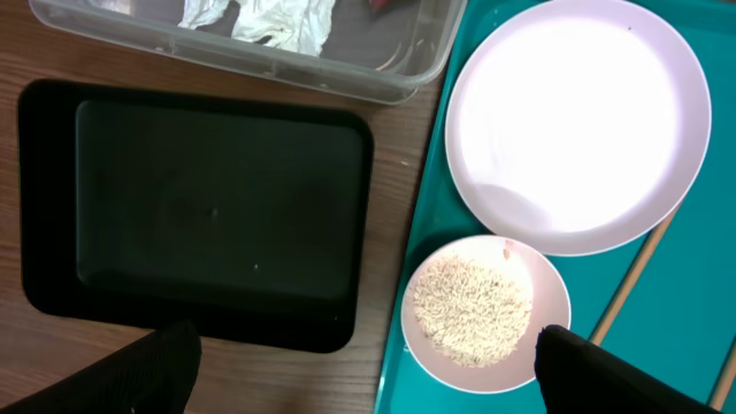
To fit around the rice, the fingers should spread 0.092 m.
The real-world distance between the round pale plate at (579, 127) and the rice at (472, 294) is approximately 0.155 m.
distance from the white tissue at (288, 23) to the black tray at (196, 193) is roughly 0.158 m
